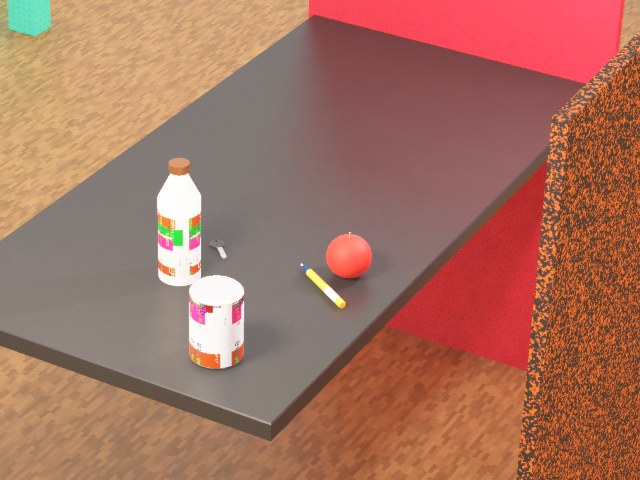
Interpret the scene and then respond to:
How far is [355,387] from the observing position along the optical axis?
3864 mm

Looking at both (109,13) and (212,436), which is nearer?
(212,436)

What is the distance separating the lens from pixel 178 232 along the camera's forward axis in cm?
292.0

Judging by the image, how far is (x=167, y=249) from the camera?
293.9cm

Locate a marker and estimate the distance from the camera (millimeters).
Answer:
(324, 287), 2955 millimeters

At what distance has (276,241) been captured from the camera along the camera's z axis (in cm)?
308.3

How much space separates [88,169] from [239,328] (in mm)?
1873

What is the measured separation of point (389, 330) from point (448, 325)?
13.1cm

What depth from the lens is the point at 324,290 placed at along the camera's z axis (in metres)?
2.95

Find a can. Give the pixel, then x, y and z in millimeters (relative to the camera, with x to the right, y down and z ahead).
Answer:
[216,322], at (-139, 111, 2739)

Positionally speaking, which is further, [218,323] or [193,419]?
[193,419]

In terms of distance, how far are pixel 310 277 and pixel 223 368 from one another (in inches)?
10.43

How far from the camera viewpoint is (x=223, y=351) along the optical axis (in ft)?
9.07

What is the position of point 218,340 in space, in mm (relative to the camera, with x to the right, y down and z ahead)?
(-137, 136, 2754)

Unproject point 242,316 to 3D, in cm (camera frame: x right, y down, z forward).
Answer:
(-10.5, 10.4, 276.6)

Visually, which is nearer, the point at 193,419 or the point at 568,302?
the point at 568,302

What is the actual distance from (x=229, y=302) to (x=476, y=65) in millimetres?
1065

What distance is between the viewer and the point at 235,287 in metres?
2.76

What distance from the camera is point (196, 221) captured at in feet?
9.60
